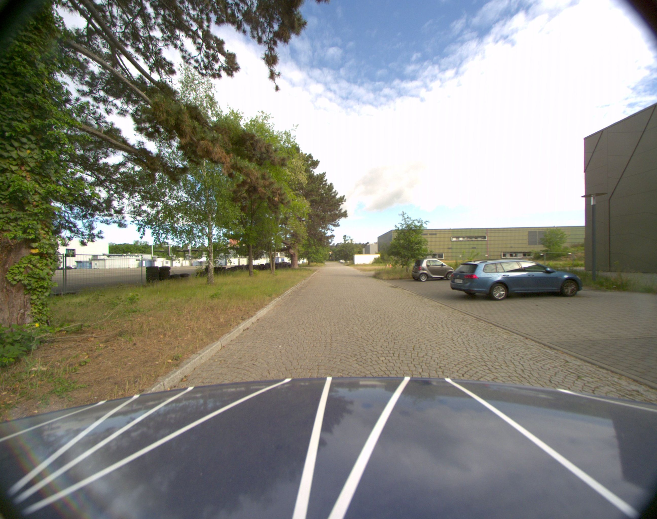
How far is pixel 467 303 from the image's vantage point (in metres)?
8.87

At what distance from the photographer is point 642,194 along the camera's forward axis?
46.0ft

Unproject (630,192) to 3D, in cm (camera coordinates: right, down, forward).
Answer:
(1900, -437, 1458)

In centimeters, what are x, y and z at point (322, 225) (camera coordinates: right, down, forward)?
(-76, -352, 2230)

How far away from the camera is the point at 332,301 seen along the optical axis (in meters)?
9.22

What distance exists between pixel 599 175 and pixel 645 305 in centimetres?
1501

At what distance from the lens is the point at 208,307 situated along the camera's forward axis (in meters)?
6.88

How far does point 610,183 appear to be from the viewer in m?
15.5

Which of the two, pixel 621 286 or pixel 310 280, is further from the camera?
pixel 310 280

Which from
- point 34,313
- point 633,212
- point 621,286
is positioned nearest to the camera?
point 34,313

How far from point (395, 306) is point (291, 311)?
3.73m

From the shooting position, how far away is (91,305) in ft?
21.2

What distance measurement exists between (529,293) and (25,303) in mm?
12463

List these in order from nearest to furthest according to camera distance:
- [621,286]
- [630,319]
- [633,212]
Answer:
[630,319] < [621,286] < [633,212]

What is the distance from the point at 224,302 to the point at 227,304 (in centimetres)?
22

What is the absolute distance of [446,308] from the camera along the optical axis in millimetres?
8107

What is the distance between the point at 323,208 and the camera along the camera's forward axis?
78.0 feet

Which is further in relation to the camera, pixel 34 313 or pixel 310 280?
pixel 310 280

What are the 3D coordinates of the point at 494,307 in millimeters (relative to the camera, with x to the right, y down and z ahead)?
(5707, 1553, 8000)

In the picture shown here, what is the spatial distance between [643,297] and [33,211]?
16.2 metres

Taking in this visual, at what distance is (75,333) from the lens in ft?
13.9

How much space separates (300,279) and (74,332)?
14.1 metres
